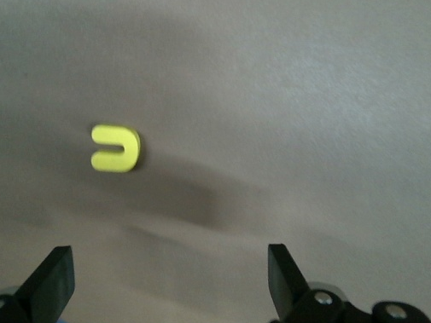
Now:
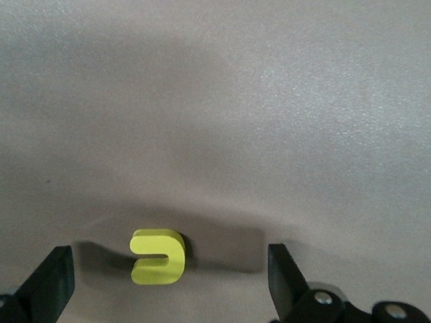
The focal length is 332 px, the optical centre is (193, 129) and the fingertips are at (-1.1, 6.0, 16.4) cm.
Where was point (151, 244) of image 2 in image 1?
[110, 134]
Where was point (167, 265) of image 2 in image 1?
[123, 155]
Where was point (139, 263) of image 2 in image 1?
[98, 152]
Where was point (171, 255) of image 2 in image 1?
[127, 146]
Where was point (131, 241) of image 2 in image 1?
[94, 131]
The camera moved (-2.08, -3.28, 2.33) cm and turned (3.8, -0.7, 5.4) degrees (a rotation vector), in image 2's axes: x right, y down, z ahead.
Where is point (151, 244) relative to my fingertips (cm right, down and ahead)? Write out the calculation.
Match in image 1: (110, 134)
Lens distortion: small
Without the rotation = (110, 134) rotated by (-3.8, 0.7, -5.4) degrees = (116, 164)
Disparity in y = 164 - 244 = -80 px
Pixels from centre = 164 - 129 = 35 px
Depth = (focal length × move down - pixels from centre × move ahead) / disparity = (332 × (-3.28) - 35 × 2.33) / (-80) = (-1088.96 - 81.55) / (-80) = -1170.51 / (-80) = 14.6 cm
Right of the camera = (x - centre x) × depth / focal length = (151 - 193) × 14.6 / 332 = -1.8 cm
Down from the camera = (y - centre y) × depth / focal length = (244 - 129) × 14.6 / 332 = 5.1 cm
Offset = (right, down, depth) - fingertips = (-1.8, 5.1, 14.6) - (-1.1, 6.0, 16.4) = (-0.7, -0.9, -1.8) cm
If I closed now, would that point be between the fingertips? maybe
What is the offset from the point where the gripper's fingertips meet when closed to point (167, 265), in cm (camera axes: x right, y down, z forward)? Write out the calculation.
Match in image 1: (123, 155)
Lens distortion: small
Without the rotation = (123, 155) rotated by (-3.8, 0.7, -5.4) degrees = (130, 184)
Disparity in y = 184 - 265 = -81 px
Pixels from centre = 184 - 129 = 55 px
Depth = (focal length × move down - pixels from centre × move ahead) / disparity = (332 × (-3.28) - 55 × 2.33) / (-81) = (-1088.96 - 128.15) / (-81) = -1217.11 / (-81) = 15.0 cm
Right of the camera = (x - centre x) × depth / focal length = (167 - 193) × 15.0 / 332 = -1.2 cm
Down from the camera = (y - centre y) × depth / focal length = (265 - 129) × 15.0 / 332 = 6.1 cm
Offset = (right, down, depth) - fingertips = (-1.2, 6.1, 15.0) - (-1.1, 6.0, 16.4) = (-0.1, 0.1, -1.4) cm
If I closed now, would that point be between the fingertips? yes
